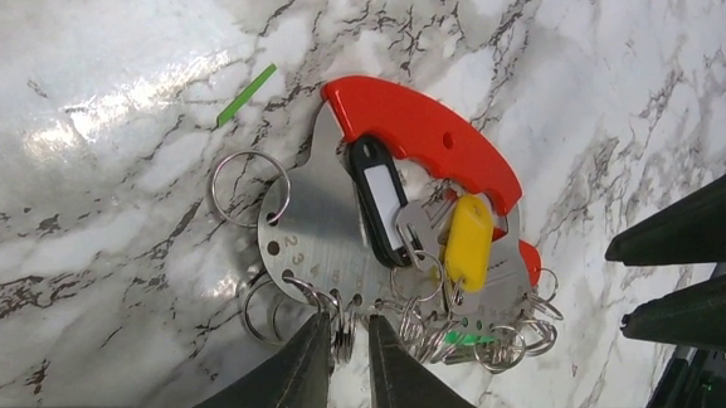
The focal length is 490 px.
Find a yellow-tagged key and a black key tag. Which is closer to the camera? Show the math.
Yellow-tagged key: pixel (471, 229), depth ≈ 20.6 cm
Black key tag: pixel (381, 192), depth ≈ 17.5 cm
Comparison: 17.5 < 20.6
Closer to the camera: black key tag
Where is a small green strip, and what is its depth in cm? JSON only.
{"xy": [242, 100], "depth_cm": 14.5}
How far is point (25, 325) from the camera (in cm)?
11.3
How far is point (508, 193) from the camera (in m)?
0.23
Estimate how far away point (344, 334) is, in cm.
16.6
